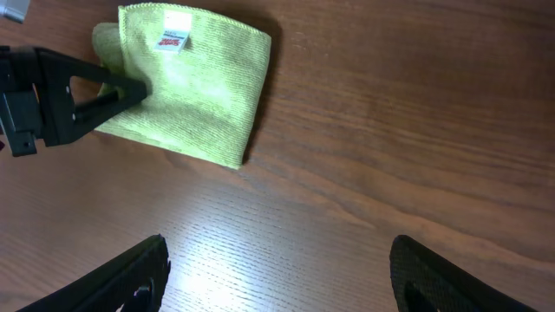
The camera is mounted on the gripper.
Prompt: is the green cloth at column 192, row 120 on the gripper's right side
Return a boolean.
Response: False

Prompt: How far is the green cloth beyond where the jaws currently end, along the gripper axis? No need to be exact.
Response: Looks like 7 in.

